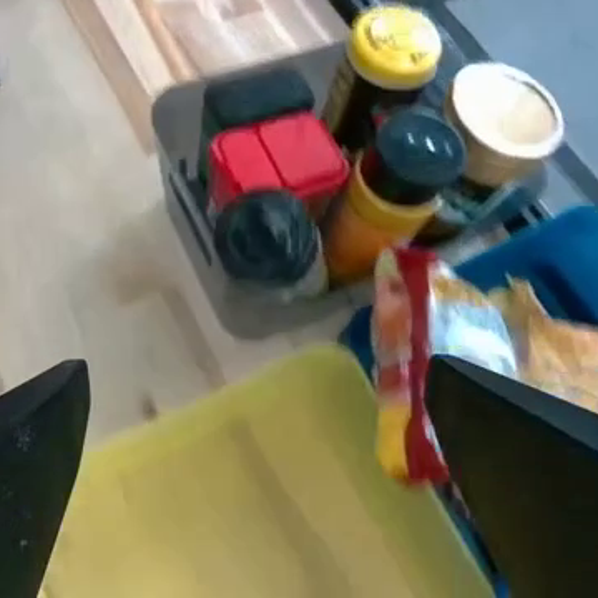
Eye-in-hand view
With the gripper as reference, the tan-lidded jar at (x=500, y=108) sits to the right.
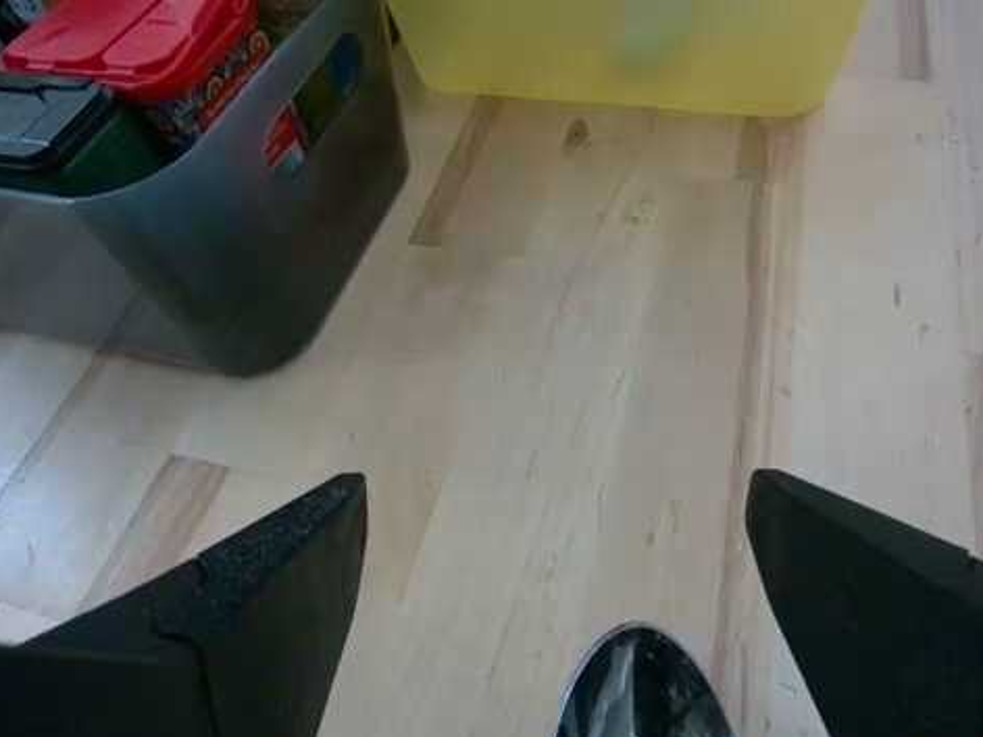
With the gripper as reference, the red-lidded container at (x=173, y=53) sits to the left.
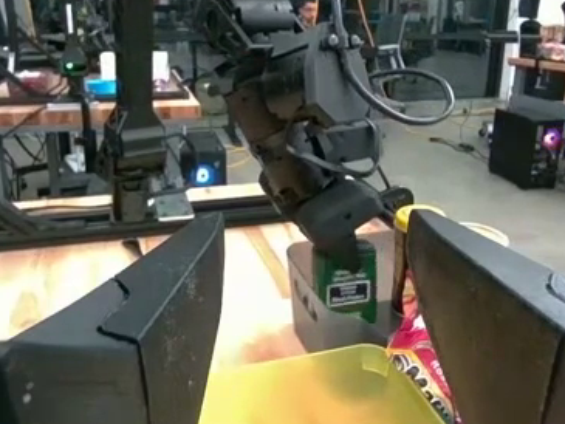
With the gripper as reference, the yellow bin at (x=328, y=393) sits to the right.
